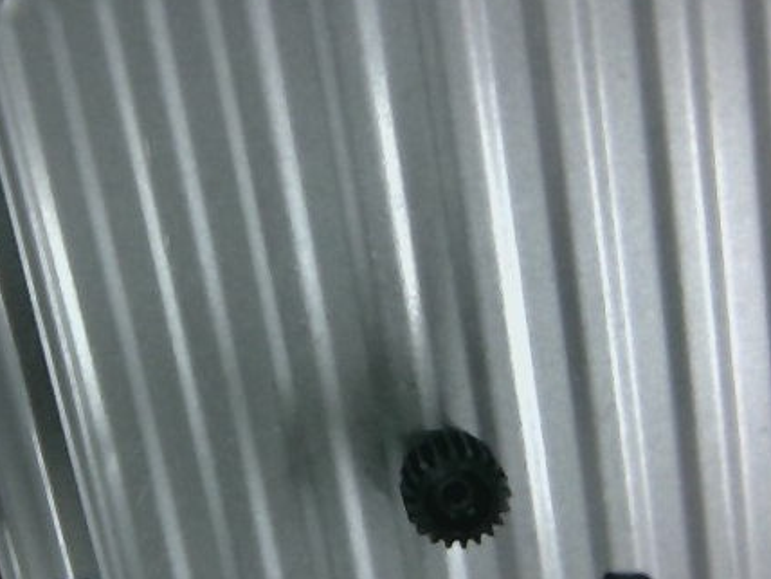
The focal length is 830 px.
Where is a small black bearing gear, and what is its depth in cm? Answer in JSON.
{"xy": [454, 487], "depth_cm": 17.0}
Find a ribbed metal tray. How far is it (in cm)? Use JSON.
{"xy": [290, 166], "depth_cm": 16.7}
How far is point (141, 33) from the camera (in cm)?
16.3
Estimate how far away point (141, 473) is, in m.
0.181
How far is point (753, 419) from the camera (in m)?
0.174
